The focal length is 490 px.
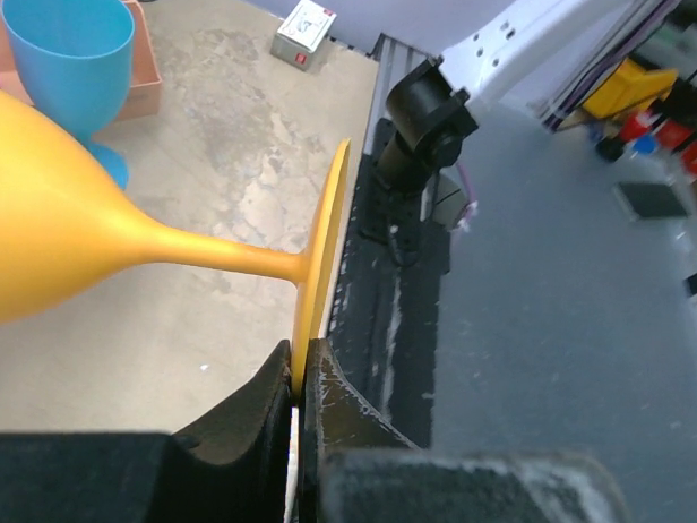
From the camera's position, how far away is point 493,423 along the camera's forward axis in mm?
472

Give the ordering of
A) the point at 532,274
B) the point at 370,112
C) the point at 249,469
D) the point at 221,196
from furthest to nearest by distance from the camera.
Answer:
the point at 370,112
the point at 532,274
the point at 221,196
the point at 249,469

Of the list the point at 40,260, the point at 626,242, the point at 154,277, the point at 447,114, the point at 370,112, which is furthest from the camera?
the point at 626,242

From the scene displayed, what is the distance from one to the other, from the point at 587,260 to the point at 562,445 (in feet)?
0.89

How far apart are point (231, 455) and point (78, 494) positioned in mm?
36

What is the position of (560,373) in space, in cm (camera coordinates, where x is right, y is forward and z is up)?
(23.2, 53.6, -12.2)

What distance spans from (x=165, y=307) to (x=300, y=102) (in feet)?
1.09

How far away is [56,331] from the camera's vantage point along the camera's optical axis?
37.3cm

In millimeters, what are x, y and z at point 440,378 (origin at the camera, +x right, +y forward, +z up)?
(89, 475, -114)

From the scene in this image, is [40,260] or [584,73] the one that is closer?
[40,260]

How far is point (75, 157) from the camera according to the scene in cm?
13.1

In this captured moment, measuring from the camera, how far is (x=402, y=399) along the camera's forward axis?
44.8 cm

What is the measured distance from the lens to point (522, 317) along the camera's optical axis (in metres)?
0.56

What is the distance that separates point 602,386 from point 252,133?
49.0cm

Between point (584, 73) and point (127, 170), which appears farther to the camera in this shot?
point (584, 73)

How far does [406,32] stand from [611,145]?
0.38m

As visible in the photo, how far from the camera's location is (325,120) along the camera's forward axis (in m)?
0.62

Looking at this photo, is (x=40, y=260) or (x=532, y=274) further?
(x=532, y=274)

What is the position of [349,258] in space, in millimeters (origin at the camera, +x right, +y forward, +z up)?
(0, 516, 3)

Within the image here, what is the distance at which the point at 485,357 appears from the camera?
0.51 meters

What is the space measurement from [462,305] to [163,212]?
12.80 inches

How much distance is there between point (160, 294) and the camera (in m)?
0.42

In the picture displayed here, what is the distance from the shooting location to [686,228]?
796mm
